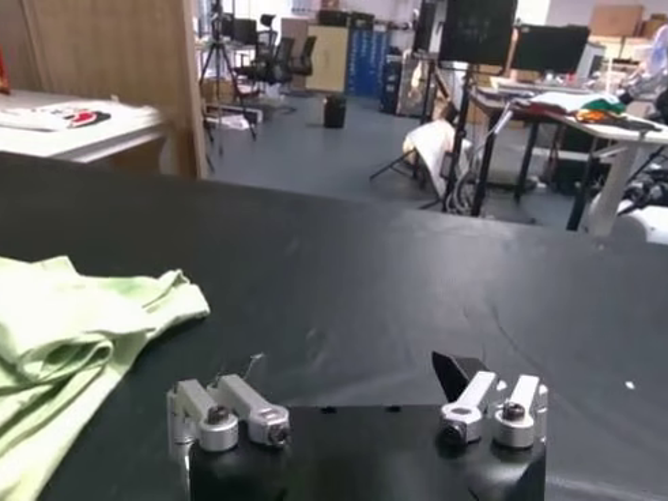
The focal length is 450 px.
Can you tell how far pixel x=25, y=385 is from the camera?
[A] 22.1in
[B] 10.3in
B
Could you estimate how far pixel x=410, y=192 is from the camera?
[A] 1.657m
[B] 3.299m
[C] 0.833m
B
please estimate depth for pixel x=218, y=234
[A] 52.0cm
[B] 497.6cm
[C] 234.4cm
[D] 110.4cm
A
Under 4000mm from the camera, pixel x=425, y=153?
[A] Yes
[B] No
A
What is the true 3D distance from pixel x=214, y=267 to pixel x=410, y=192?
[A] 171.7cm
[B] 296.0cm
B
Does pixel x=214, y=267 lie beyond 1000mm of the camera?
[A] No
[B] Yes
A
